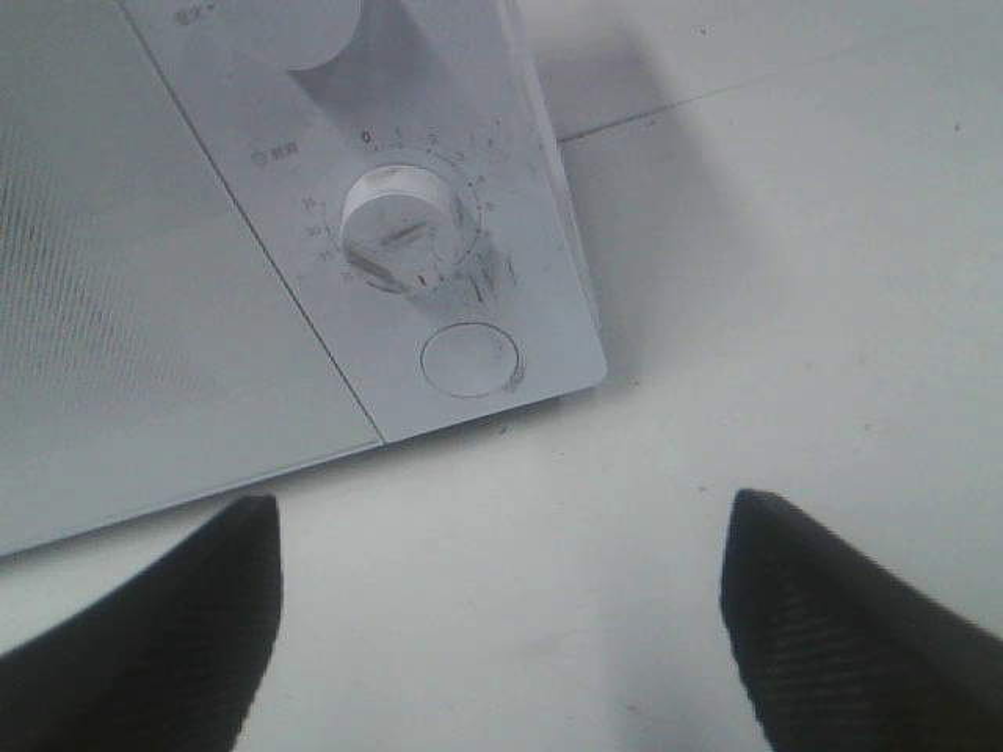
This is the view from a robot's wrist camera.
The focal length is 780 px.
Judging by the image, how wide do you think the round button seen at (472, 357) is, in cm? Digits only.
3.6
